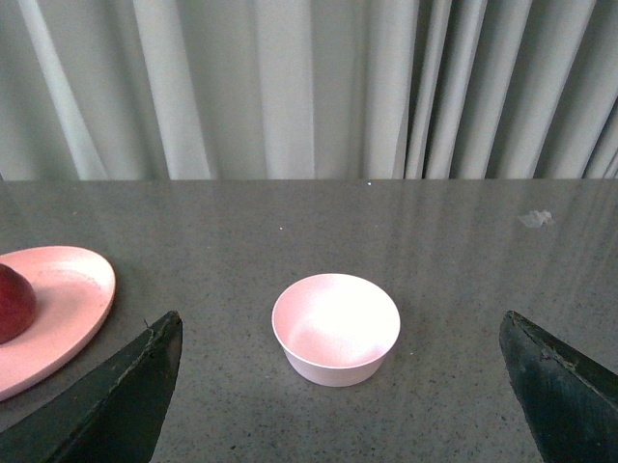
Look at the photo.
> Which side of the apple are the gripper jaws on in the image, right or left?
[a] left
[b] right
b
> Does the bowl at (x=335, y=329) fall outside a 200 mm radius around the gripper's fingertips?
[a] No
[b] Yes
b
